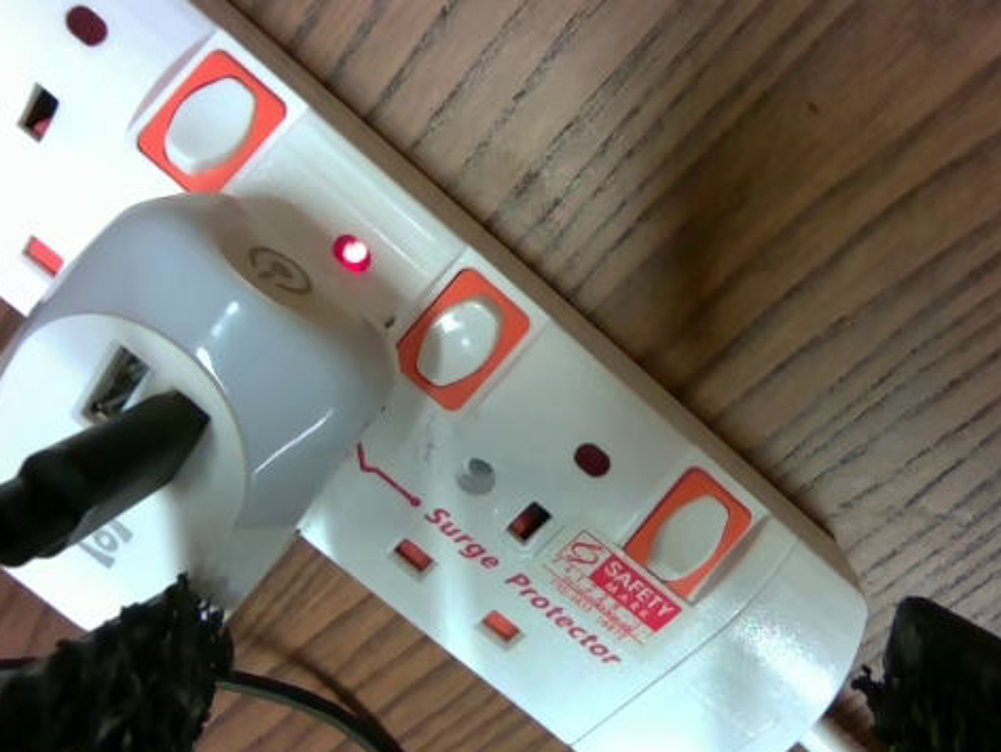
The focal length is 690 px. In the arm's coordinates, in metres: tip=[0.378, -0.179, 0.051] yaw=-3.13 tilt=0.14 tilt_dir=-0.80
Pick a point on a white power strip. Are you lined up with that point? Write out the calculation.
White power strip: pixel (542, 509)
Where the gripper would land: (573, 517)
Error right in the picture ≈ -0.006 m
Error up in the picture ≈ 0.001 m
Picture right, in the arm's axes = (cos(yaw), sin(yaw)) = (cos(-3.13), sin(-3.13)) = (-1.000, -0.012)
Picture up, in the arm's axes = (-sin(yaw), cos(yaw)) = (0.012, -1.000)
Move = error right * picture right + error up * picture up = -0.006 * (-1.000, -0.012) + 0.001 * (0.012, -1.000) = (0.006, -0.001) m
New position = tip + move = (0.378, -0.179) + (0.006, -0.001) = (0.384, -0.180) m
Length of the move = sqrt(0.006^2 + (-0.001)^2) = 0.006 m
Lined up (within 0.02 m)? 0.006 < 0.02, so yes
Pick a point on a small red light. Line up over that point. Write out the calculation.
Small red light: pixel (348, 251)
Where the gripper would land: (573, 517)
Error right in the picture ≈ -0.038 m
Error up in the picture ≈ 0.046 m
Picture right, in the arm's axes = (cos(yaw), sin(yaw)) = (cos(-3.13), sin(-3.13)) = (-1.000, -0.012)
Picture up, in the arm's axes = (-sin(yaw), cos(yaw)) = (0.012, -1.000)
Move = error right * picture right + error up * picture up = -0.038 * (-1.000, -0.012) + 0.046 * (0.012, -1.000) = (0.039, -0.046) m
New position = tip + move = (0.378, -0.179) + (0.039, -0.046) = (0.417, -0.225) m
Length of the move = sqrt(0.039^2 + (-0.046)^2) = 0.060 m
Lined up before moving (within 0.02 m)? 0.060 >= 0.02, so no
